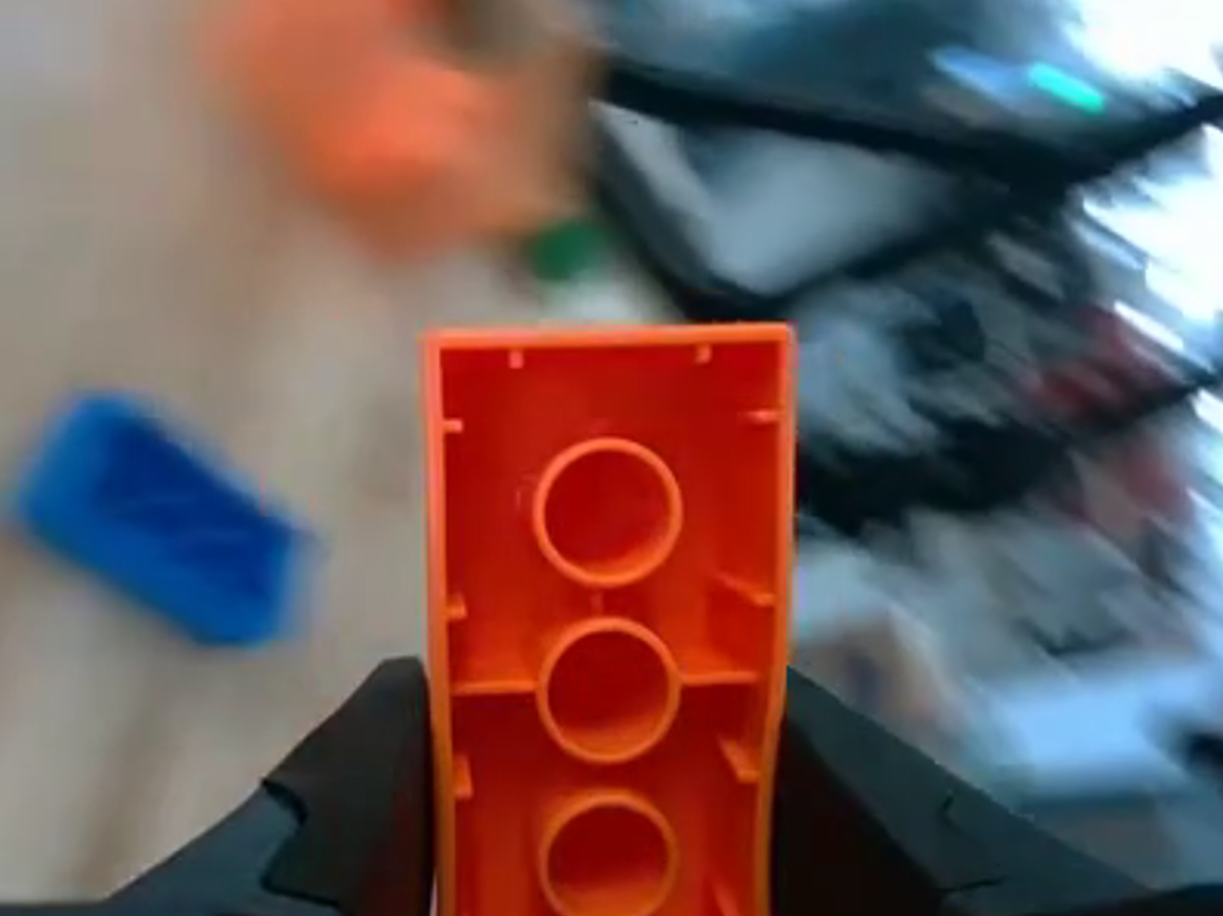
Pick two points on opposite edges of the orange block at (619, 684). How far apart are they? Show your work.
Actual span ≈ 3.1 cm
Opposite edges: (435, 687), (782, 682)
Span in pixels = √((782 − 435)² + (687 − 682)²) = 347 px
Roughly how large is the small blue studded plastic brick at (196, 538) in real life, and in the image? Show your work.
Actual span ≈ 6.7 cm
Opposite edges: (44, 444), (291, 597)
Span in pixels = √((291 − 44)² + (597 − 444)²) = 291 px
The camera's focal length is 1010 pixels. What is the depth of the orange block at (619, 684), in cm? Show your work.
Depth = focal length × actual span / span in pixels = 1010 × 3.1 / 347 = 9.0 cm
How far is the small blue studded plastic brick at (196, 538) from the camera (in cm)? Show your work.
Depth = focal length × actual span / span in pixels = 1010 × 6.7 / 291 = 23.3 cm
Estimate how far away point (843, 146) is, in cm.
55.2
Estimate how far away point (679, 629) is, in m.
0.096
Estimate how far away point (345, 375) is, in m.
0.333
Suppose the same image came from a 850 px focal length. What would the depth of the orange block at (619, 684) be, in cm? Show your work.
Depth = focal length × actual span / span in pixels = 850 × 3.1 / 347 = 7.6 cm
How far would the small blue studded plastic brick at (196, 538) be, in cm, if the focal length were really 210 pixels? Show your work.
Depth = focal length × actual span / span in pixels = 210 × 6.7 / 291 = 4.8 cm
